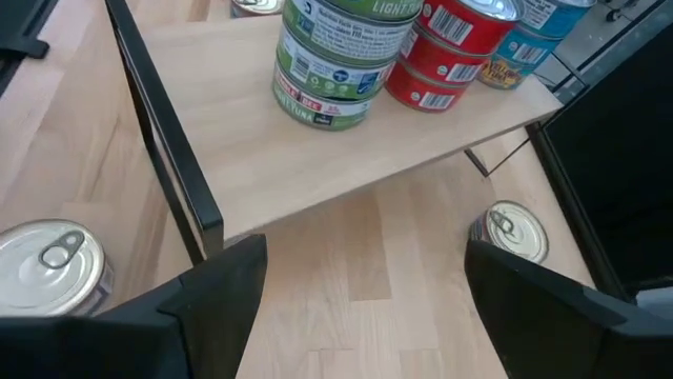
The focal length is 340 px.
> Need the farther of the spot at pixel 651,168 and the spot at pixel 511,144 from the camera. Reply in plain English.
Comparing the spot at pixel 511,144 and the spot at pixel 651,168, the more distant object is the spot at pixel 651,168.
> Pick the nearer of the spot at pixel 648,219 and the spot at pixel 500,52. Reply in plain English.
From the camera's viewpoint, the closer of the spot at pixel 648,219 and the spot at pixel 500,52 is the spot at pixel 500,52.
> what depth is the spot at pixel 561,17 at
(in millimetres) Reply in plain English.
The range from the camera to the spot at pixel 561,17 is 291 millimetres.
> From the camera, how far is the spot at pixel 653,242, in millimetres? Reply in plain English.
The camera is separated from the spot at pixel 653,242 by 1128 millimetres.
